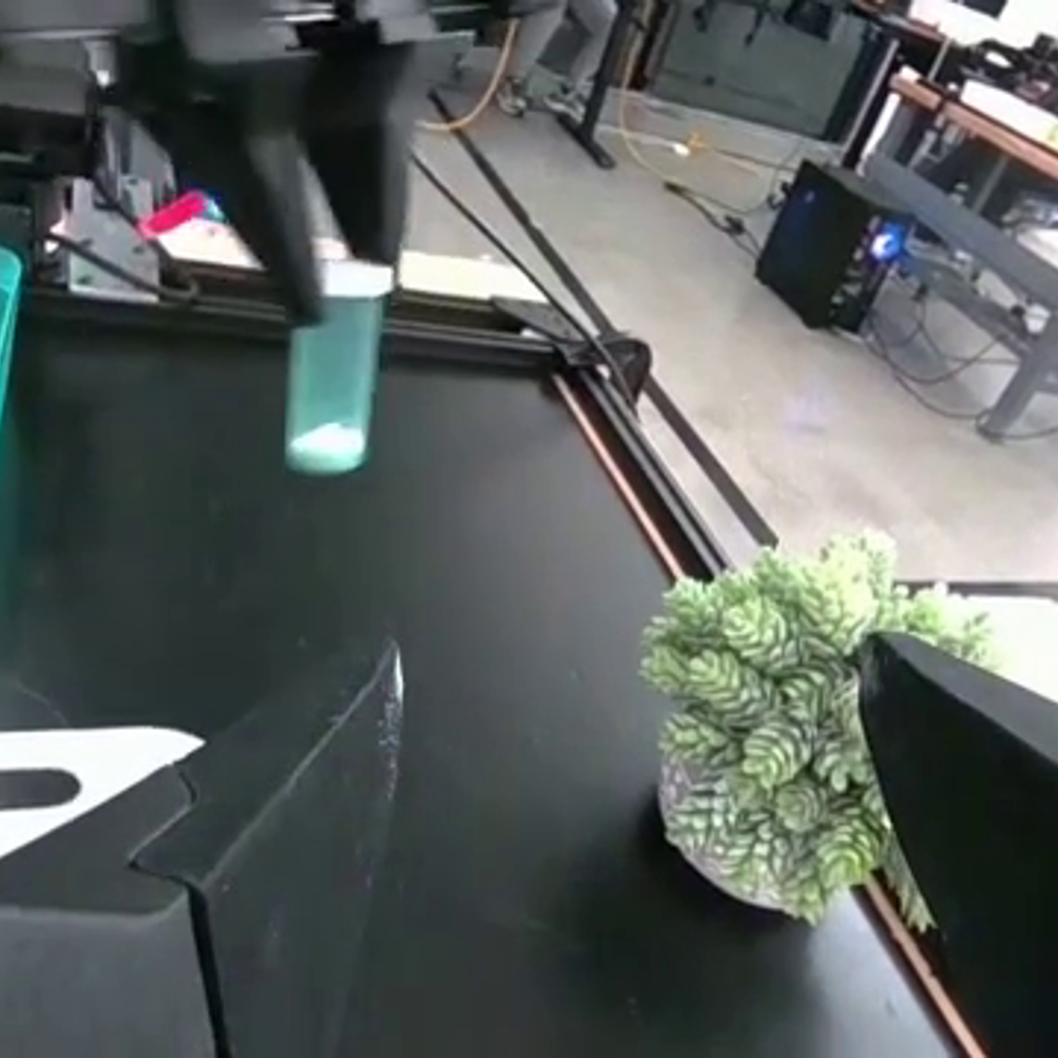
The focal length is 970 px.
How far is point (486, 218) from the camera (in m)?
3.26
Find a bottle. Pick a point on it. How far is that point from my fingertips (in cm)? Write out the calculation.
Where the fingertips would meet: at (656, 690), depth ≈ 10.9 cm
Bottle: at (327, 371), depth ≈ 28.0 cm
Ahead = object depth − fingertip depth = 28.0 − 10.9 = 17.1 cm
Right of the fingertips ≈ -7.9 cm
Down from the fingertips ≈ -6.4 cm
Distance = √(ahead² + right² + down²) = √(17.1² + (-7.9)² + (-6.4)²) = 19.9 cm
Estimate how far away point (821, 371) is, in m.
3.08
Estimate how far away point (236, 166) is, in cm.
24.2
